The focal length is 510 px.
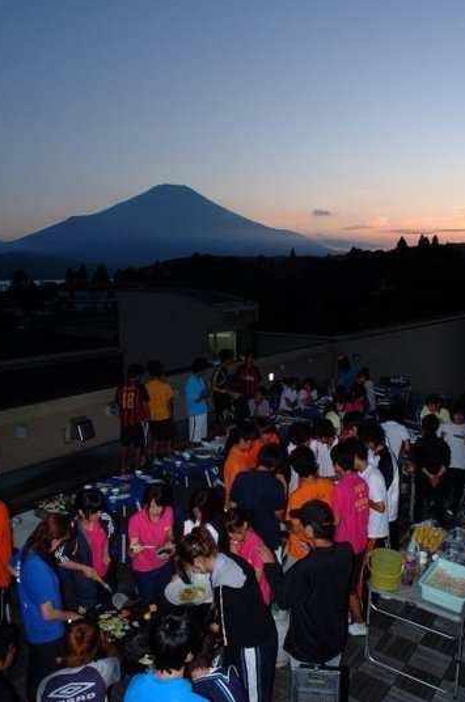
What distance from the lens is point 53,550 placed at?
3819 mm

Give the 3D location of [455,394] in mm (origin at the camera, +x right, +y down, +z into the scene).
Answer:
(8732, 1737, 19746)

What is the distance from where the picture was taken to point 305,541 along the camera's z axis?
377 cm

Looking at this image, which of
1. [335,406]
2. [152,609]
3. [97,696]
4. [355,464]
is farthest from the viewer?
[335,406]

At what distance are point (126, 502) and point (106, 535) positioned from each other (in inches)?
70.3

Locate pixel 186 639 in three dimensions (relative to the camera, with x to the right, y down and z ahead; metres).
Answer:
(-0.22, 1.38, 2.44)

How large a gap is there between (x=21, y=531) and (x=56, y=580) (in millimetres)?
2169

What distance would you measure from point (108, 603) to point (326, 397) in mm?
8184

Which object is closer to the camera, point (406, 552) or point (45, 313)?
point (406, 552)

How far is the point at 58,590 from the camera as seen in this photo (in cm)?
383

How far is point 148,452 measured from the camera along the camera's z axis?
10.2 metres

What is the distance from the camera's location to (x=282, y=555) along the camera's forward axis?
5439 mm

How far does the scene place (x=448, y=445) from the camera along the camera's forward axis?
6885 millimetres

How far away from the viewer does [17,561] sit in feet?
13.7

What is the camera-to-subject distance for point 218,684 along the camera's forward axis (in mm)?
2816

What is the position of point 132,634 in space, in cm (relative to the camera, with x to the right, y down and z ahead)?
(-75, 215, 390)

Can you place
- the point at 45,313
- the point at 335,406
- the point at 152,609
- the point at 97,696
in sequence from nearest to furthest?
the point at 97,696 < the point at 152,609 < the point at 335,406 < the point at 45,313

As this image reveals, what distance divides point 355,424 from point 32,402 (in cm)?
569

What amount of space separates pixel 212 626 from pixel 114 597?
1.55 metres

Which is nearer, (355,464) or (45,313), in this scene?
(355,464)

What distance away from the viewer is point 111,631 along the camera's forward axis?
3.94m

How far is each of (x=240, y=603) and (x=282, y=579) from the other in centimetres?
42
